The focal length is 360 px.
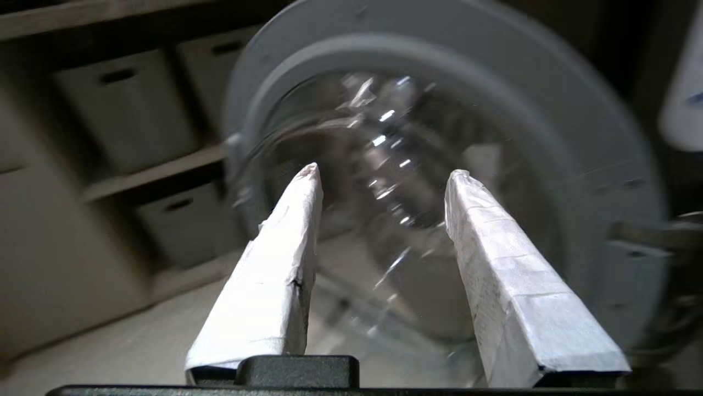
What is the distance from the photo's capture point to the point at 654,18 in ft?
0.77

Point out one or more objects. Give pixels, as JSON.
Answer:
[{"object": "swung-out round glass door", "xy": [550, 110]}]
